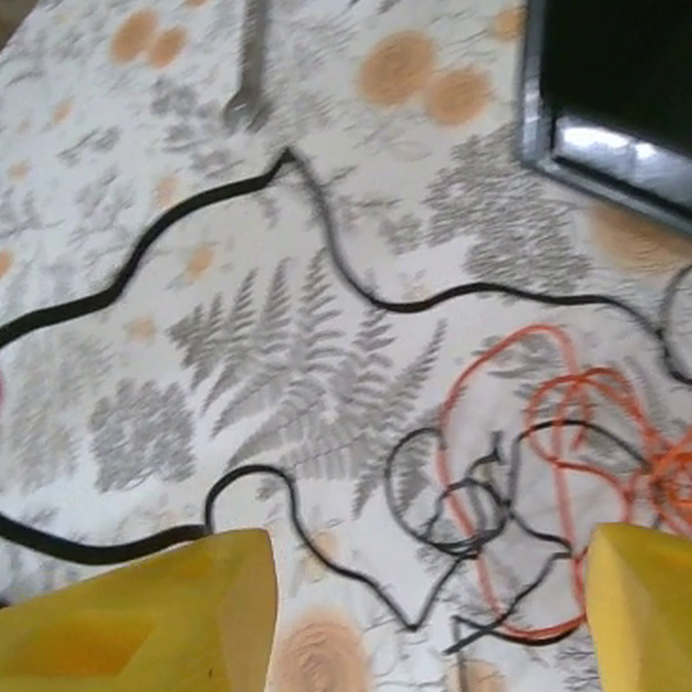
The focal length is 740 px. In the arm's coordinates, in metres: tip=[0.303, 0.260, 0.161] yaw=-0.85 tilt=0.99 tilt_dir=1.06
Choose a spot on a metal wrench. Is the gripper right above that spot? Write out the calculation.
Metal wrench: at (247, 110)
Where the gripper would land: (658, 605)
Gap right in the picture ≈ -0.167 m
Gap up in the picture ≈ 0.239 m
Picture right, in the arm's axes = (cos(yaw), sin(yaw)) = (cos(-0.85), sin(-0.85)) = (0.660, -0.751)
Picture up, in the arm's axes = (-sin(yaw), cos(yaw)) = (0.751, 0.660)
Move = gap right * picture right + gap up * picture up = -0.167 * (0.660, -0.751) + 0.239 * (0.751, 0.660) = (0.069, 0.283) m
New position = tip + move = (0.303, 0.260) + (0.069, 0.283) = (0.372, 0.543) m
Distance to move = sqrt(0.069^2 + 0.283^2) = 0.291 m
Lined up (within 0.02 m)? 0.291 >= 0.02, so no
